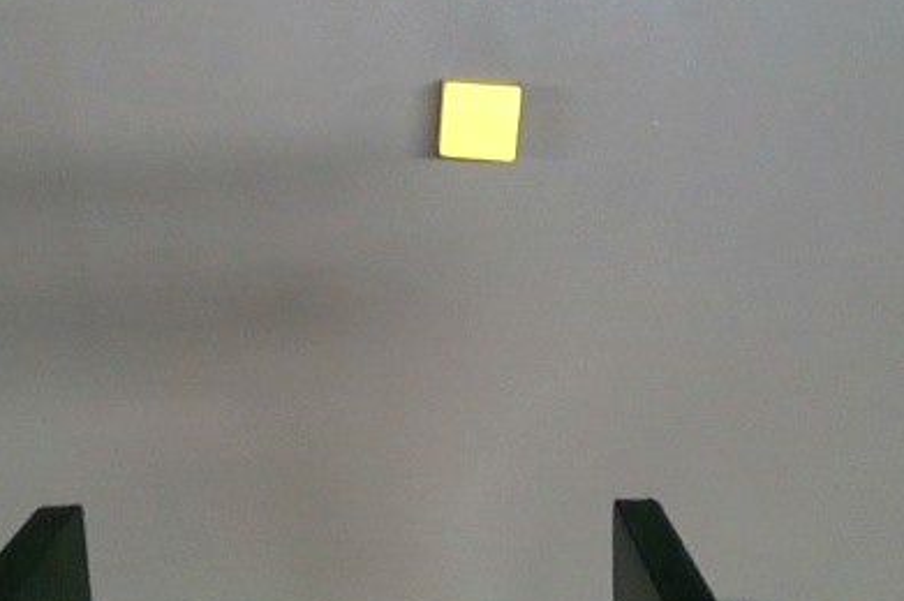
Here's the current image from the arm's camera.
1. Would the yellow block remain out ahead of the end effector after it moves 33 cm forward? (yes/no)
yes
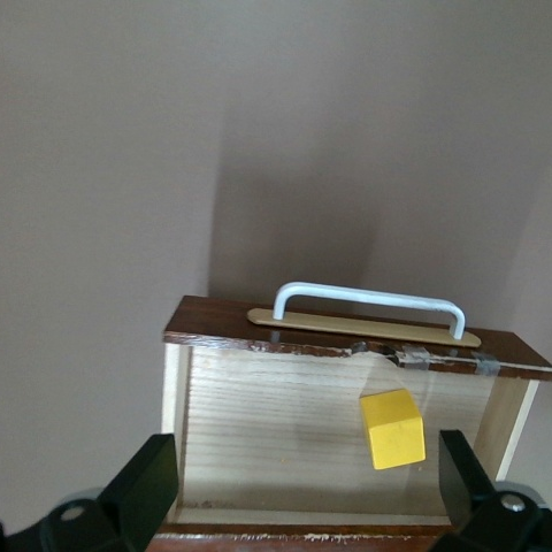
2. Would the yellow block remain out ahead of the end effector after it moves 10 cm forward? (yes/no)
yes
